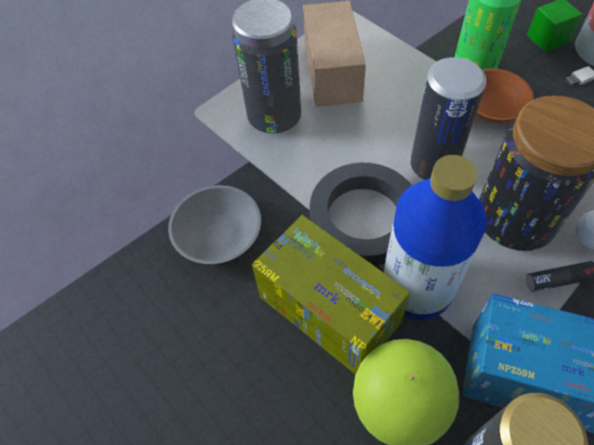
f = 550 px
Q1. When you look at this photo, can you tell me which of the two, the box at column 334, row 54 or the spot at column 58, row 361, is positioned farther away from the camera that took it?
(A) the spot at column 58, row 361
(B) the box at column 334, row 54
A1. B

Q2. Out of the bowl at column 503, row 96 and the spot at column 244, row 17, which one is the farther away?
(A) the bowl at column 503, row 96
(B) the spot at column 244, row 17
A2. A

Q3. Is it the spot at column 413, row 401 or the spot at column 567, row 78 that's farther from the camera?
(A) the spot at column 567, row 78
(B) the spot at column 413, row 401
A3. A

Q4. how far the box at column 334, row 54 from the bowl at column 503, row 96
(A) 10 cm
(B) 21 cm
A4. B

